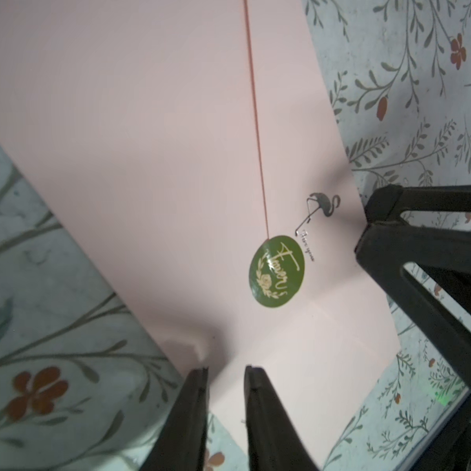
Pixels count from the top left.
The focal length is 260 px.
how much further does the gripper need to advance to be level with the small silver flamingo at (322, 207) Something like 4.4 cm.
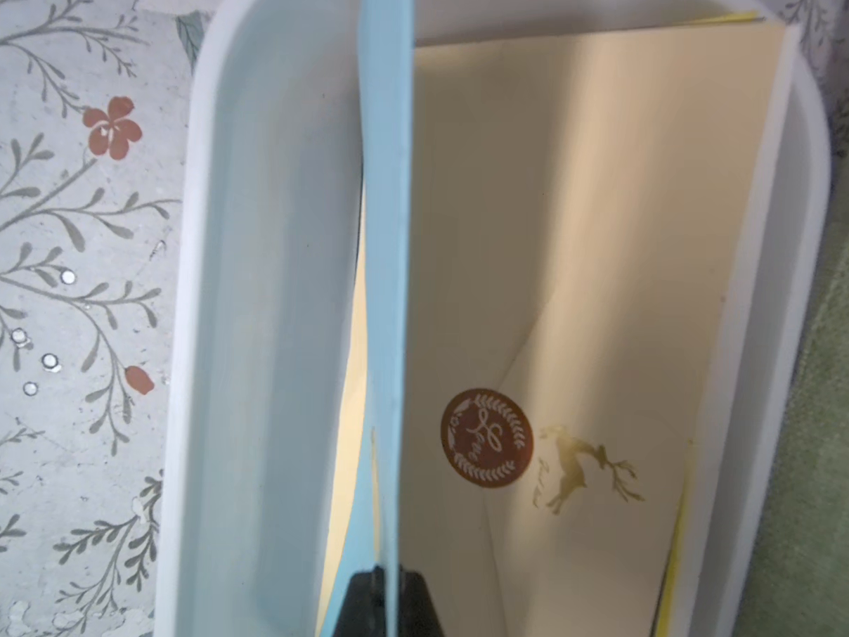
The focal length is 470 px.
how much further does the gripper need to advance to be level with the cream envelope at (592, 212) Something like 6.6 cm.
